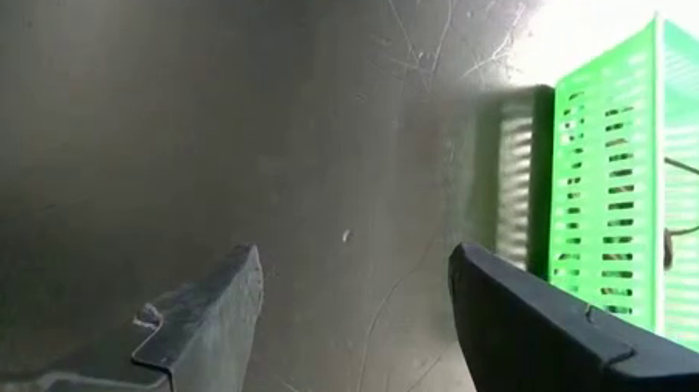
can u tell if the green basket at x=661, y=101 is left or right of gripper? Right.
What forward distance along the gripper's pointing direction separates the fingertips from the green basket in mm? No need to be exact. 98mm.
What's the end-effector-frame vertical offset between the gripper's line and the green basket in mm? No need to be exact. Up by 19mm.
